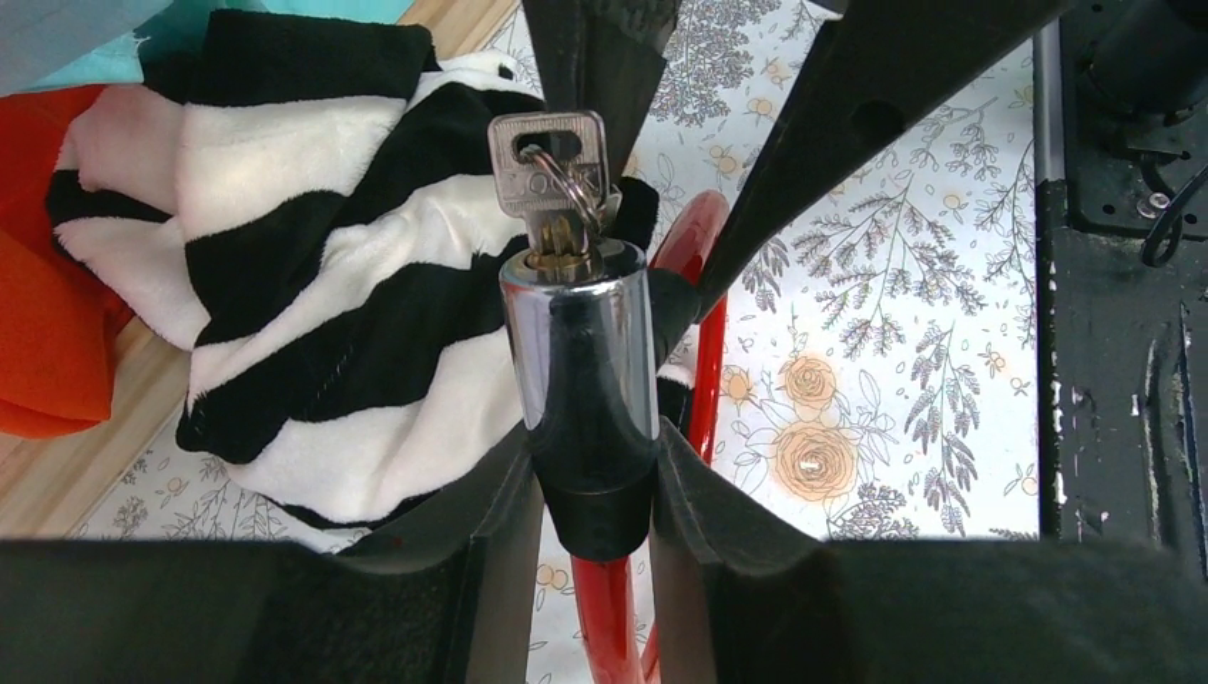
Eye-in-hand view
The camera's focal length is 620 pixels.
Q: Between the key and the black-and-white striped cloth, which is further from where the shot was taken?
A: the black-and-white striped cloth
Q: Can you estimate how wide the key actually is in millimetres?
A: 18 mm
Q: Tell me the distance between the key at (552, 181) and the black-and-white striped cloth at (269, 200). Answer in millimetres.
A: 210 mm
